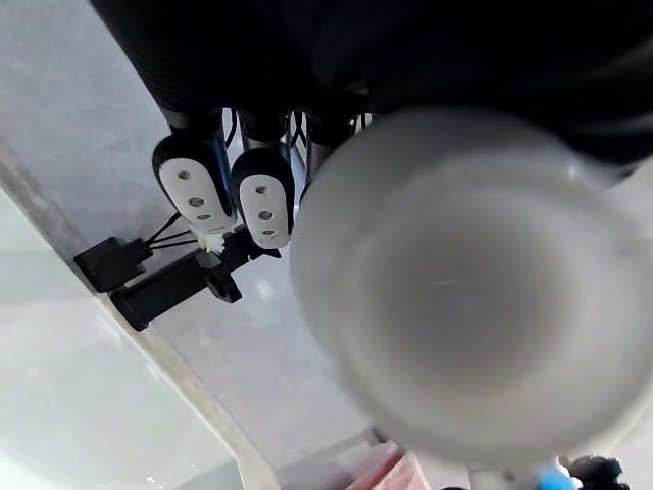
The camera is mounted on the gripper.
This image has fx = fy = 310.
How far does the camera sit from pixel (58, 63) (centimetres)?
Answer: The camera is 31.3cm from pixel (58, 63).
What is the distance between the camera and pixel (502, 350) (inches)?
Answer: Close to 2.8in.
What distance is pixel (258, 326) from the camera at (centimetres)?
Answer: That's 46.5cm.
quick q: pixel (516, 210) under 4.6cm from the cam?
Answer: No.
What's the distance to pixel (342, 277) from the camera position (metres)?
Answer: About 0.074m from the camera.
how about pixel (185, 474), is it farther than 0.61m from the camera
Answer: No.
